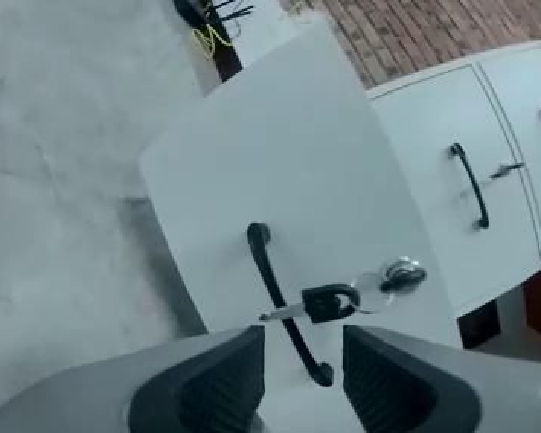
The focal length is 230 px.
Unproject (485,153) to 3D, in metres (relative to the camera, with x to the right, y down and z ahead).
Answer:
(0.273, -0.084, 0.213)

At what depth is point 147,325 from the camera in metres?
0.208

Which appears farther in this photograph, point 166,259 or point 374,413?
point 166,259

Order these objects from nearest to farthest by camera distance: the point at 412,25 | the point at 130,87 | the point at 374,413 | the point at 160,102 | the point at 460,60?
the point at 374,413 → the point at 460,60 → the point at 130,87 → the point at 160,102 → the point at 412,25

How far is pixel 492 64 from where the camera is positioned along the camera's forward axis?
7.69 inches

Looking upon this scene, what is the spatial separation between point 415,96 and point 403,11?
889 millimetres

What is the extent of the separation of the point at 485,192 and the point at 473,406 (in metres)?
0.300

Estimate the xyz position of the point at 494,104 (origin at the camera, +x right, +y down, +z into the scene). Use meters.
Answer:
(0.294, -0.155, 0.202)

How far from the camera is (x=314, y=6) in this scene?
757 mm

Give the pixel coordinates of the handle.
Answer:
(279, 293)

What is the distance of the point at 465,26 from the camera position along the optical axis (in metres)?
0.585

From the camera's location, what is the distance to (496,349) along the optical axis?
1.644ft

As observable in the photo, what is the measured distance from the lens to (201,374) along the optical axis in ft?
0.247

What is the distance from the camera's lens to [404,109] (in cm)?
24.1

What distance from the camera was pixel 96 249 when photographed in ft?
0.631

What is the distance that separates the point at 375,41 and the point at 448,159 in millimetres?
796

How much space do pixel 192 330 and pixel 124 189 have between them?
0.591 ft

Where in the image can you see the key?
(322, 307)

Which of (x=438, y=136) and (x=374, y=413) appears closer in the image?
(x=374, y=413)
